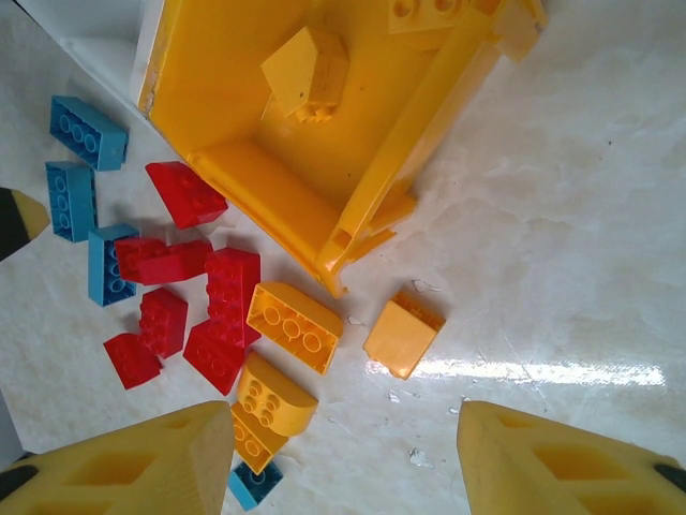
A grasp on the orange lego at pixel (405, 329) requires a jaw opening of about 3.1 cm.
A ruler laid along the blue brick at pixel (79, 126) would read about 6.9 cm.
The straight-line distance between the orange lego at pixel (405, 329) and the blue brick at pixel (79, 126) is 28.4 cm.
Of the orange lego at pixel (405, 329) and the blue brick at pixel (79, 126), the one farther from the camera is the blue brick.
